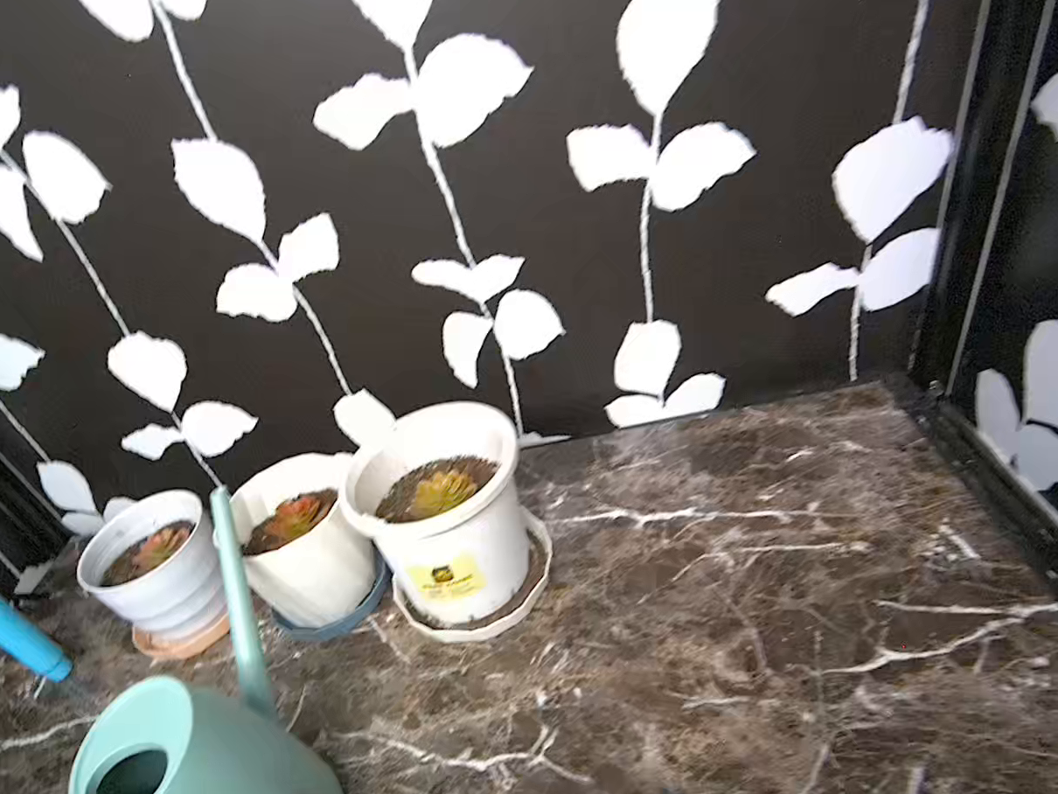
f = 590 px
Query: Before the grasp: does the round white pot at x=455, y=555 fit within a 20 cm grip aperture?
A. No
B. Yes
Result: B. Yes
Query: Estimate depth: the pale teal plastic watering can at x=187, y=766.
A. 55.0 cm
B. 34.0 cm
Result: B. 34.0 cm
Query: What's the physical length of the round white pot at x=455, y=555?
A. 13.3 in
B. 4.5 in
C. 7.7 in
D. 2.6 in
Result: C. 7.7 in
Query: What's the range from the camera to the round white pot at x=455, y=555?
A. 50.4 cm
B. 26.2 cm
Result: A. 50.4 cm
